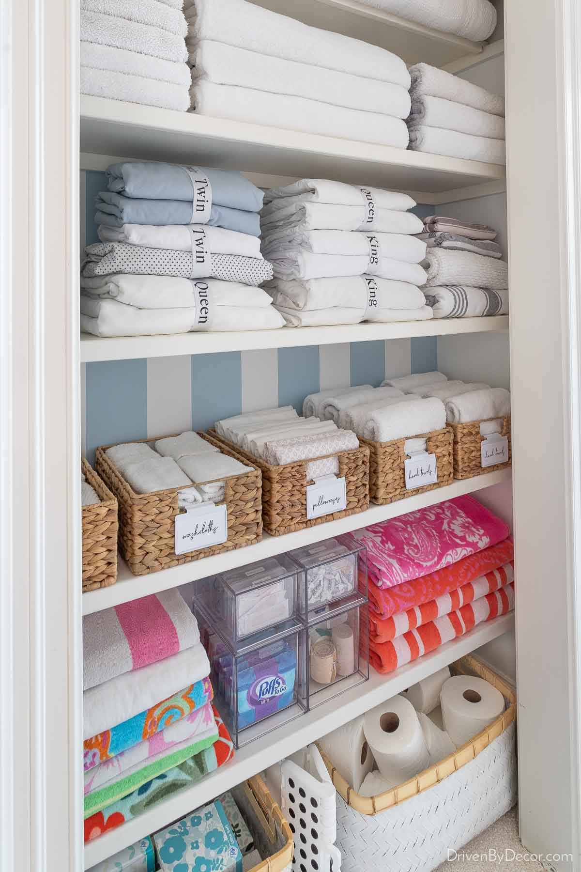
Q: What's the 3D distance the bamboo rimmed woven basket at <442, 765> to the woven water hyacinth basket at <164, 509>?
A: roughly 2.4 ft
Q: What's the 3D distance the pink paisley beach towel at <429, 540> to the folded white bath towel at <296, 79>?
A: roughly 3.0 ft
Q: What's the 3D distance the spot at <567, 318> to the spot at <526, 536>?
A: roughly 1.4 ft
